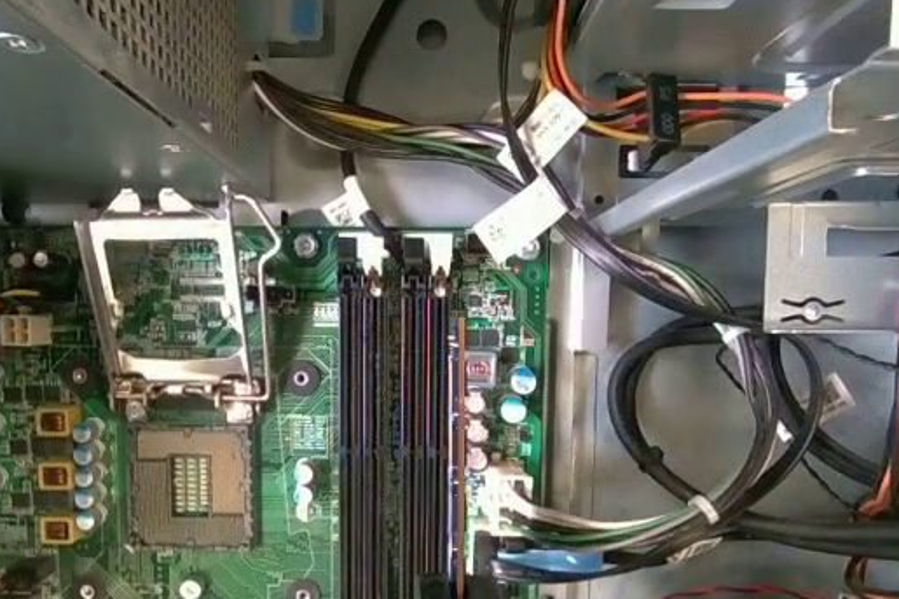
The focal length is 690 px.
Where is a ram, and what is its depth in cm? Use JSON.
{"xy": [454, 481], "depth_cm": 21.8}
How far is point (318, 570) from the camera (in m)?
0.235
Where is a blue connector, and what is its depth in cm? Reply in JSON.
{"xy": [547, 564], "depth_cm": 21.5}
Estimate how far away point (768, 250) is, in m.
0.180
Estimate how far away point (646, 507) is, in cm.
24.3
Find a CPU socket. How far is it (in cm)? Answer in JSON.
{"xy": [191, 481], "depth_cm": 23.1}
